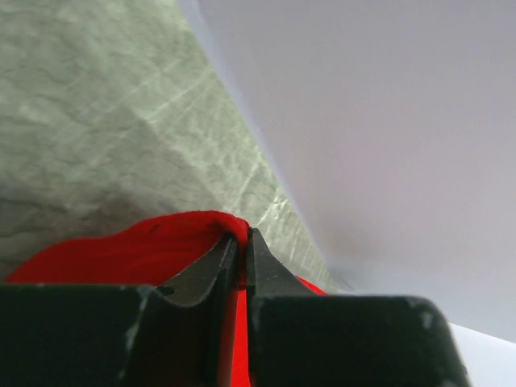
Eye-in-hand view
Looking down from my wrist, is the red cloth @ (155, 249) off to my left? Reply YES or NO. YES
